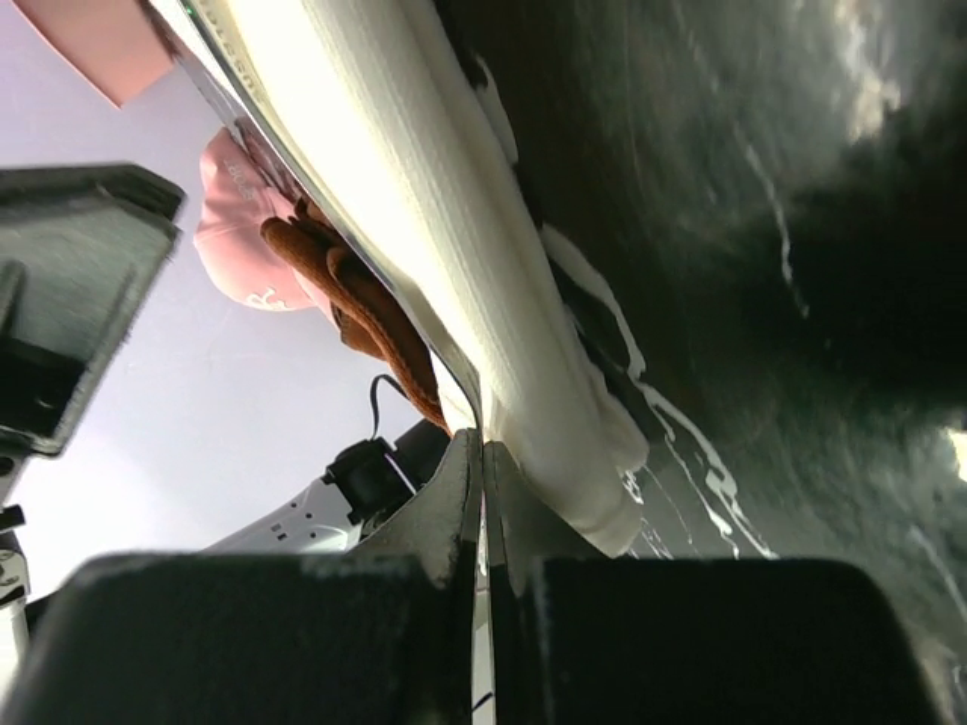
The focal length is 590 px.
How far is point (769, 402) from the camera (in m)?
0.081
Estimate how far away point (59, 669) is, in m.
0.030
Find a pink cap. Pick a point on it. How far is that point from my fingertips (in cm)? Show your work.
Where the fingertips would meet: pixel (482, 446), depth: about 14.9 cm
Pink cap: pixel (247, 271), depth: about 59.3 cm
Ahead = object depth - fingertip depth = 59.3 - 14.9 = 44.4 cm
Right of the fingertips: about -24.2 cm
Down from the fingertips: about -11.8 cm
Total distance = sqrt(ahead^2 + right^2 + down^2) = sqrt(44.4^2 + (-24.2)^2 + (-11.8)^2) = 51.9 cm
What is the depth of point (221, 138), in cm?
59.5
